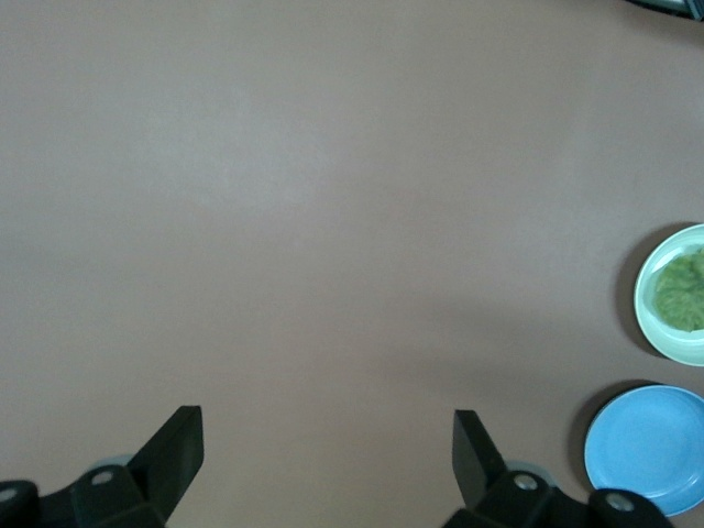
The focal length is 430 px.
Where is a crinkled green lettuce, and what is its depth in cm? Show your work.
Pixel: (680, 281)
Edge pixels: (679, 257), (679, 328)
Apparent size = 328 - 257 = 71 px
Physical size ≈ 10.1 cm
Distance = focal length * physical size / apparent size = 430 * 10.1 / 71 = 61.2 cm
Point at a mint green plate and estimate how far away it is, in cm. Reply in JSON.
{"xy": [680, 345], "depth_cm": 60.6}
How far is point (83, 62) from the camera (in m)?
0.586
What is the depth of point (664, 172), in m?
0.591
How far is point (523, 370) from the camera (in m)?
0.618
